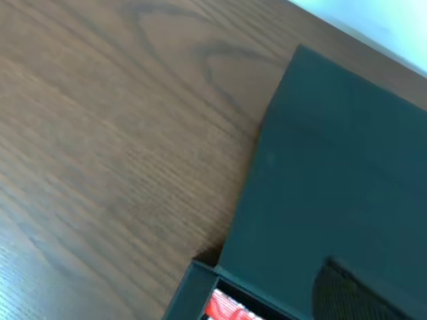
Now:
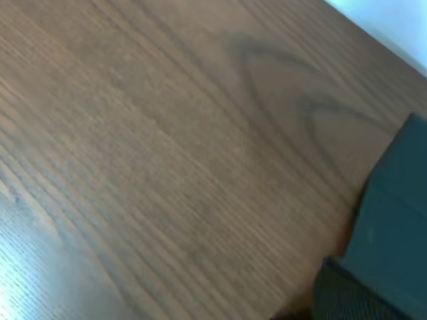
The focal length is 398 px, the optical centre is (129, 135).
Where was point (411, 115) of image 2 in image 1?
[299, 47]
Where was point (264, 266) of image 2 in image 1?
[180, 208]
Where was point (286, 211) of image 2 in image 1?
[194, 153]
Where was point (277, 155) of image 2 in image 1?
[179, 102]
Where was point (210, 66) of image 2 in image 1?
[104, 29]
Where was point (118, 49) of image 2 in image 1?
[14, 26]
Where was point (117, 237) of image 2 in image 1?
[35, 204]
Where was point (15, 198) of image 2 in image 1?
out of view
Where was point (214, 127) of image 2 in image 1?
[115, 85]
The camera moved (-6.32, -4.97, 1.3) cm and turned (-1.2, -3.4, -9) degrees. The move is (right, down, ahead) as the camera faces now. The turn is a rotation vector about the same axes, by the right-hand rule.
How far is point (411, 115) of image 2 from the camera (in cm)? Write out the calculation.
Same point in image 1: (299, 47)
Lens distortion: too large to triangulate
Estimated depth: about 38.4 cm
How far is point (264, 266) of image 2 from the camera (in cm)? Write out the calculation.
Same point in image 1: (180, 208)
Lens distortion: small
Corrected for the turn = (180, 208) rotated by (1.2, 3.4, 9) degrees = (192, 209)
Shift in x = 192 - 264 = -72 px
Pixels from centre = 192 - 129 = 63 px
Depth = (focal length * move right - pixels from centre * move ahead) / shift = (398 * (-6.32) - 63 * 1.3) / (-72) = (-2515.36 - 81.9) / (-72) = -2597.26 / (-72) = 36.1 cm
